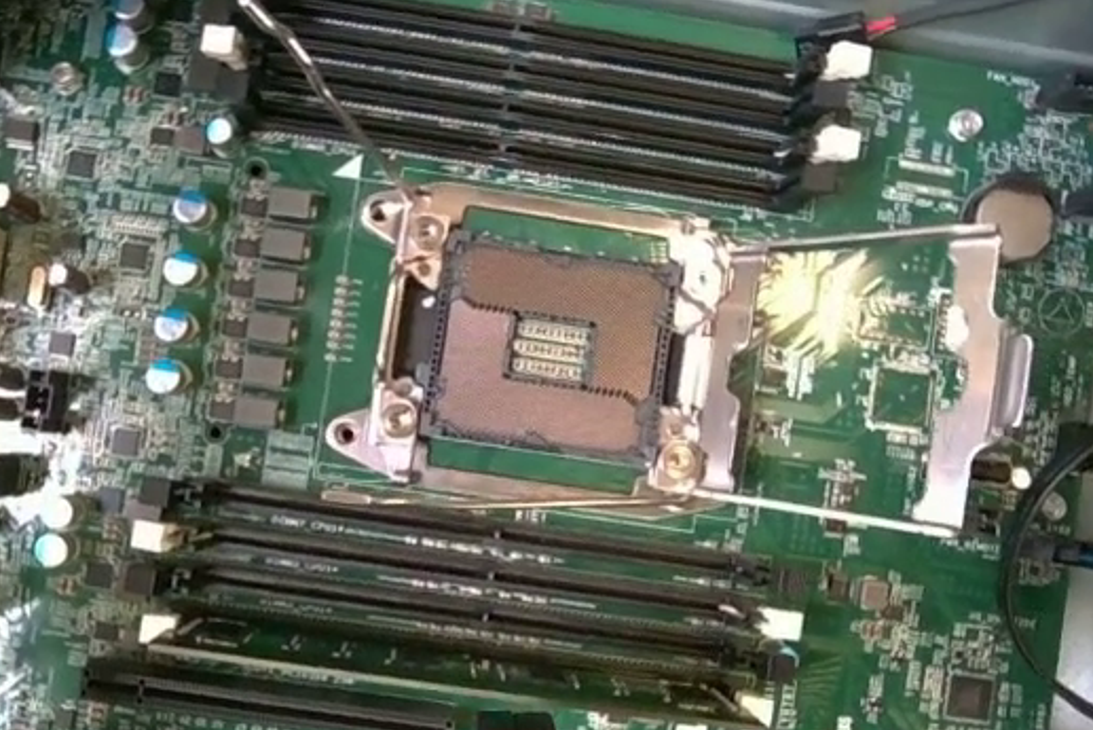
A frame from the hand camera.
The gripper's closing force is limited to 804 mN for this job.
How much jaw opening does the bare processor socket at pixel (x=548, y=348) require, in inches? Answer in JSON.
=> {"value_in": 2.3}
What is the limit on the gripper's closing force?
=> The gripper's closing force is limited to 804 mN.
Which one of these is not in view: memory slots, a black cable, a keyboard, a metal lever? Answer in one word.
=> Keyboard
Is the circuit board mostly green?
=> Yes, the circuit board is mostly green.
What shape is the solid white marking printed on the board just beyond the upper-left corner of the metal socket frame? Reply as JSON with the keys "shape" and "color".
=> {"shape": "triangle", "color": "white"}
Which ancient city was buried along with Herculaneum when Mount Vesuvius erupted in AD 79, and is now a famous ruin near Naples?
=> Pompeii
